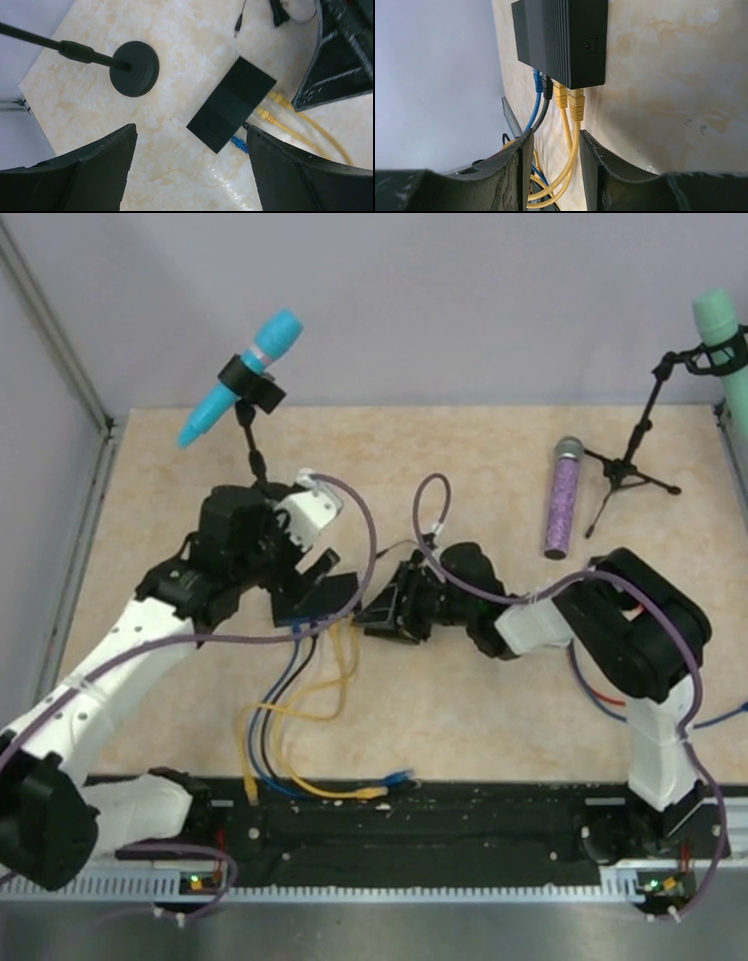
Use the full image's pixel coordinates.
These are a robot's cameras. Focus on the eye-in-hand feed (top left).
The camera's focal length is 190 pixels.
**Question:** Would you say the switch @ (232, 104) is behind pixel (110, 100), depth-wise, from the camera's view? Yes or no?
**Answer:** No

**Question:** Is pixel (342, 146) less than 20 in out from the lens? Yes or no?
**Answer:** Yes

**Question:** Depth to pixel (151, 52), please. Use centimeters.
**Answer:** 35.1

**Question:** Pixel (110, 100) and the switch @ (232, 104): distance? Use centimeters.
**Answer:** 26.0

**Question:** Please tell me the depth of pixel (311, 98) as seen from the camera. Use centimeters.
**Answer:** 21.1

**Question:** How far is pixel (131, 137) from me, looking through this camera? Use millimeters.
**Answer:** 140

